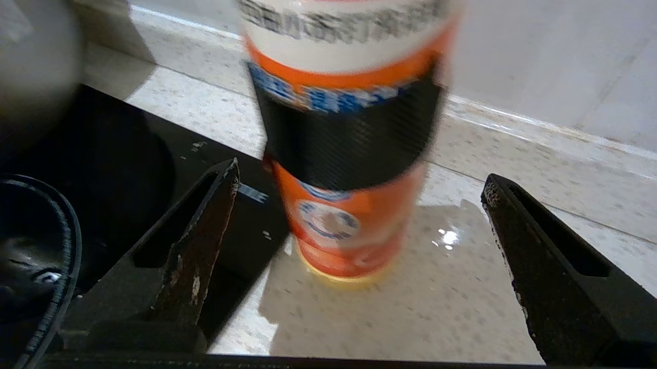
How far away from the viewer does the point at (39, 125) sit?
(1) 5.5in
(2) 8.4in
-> 2
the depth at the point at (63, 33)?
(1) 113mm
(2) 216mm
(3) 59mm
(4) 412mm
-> 2
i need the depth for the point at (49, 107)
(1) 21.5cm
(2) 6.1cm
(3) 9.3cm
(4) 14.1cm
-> 1
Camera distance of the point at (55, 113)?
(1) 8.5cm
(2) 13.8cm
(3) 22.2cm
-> 3
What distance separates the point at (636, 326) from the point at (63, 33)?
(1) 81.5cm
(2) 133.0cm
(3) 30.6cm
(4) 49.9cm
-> 3
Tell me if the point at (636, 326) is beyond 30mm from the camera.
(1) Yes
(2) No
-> 1
